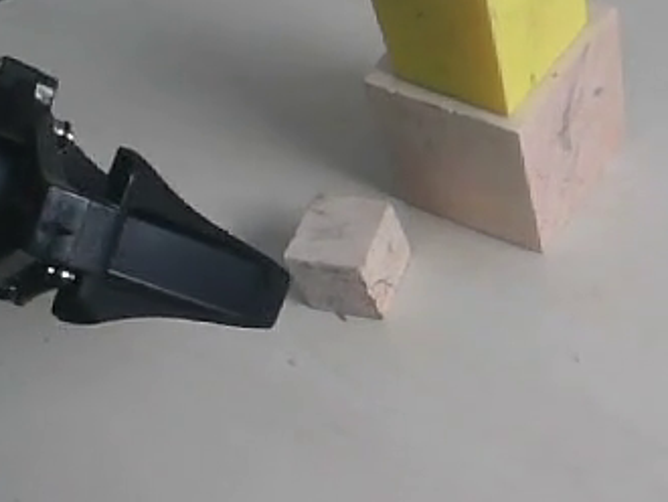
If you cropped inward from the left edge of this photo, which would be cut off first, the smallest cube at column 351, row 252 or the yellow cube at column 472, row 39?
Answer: The smallest cube
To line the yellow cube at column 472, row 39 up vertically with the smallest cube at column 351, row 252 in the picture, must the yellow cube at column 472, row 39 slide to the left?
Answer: Yes
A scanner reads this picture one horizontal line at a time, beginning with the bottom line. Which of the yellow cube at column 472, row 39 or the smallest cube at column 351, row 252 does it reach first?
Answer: The smallest cube
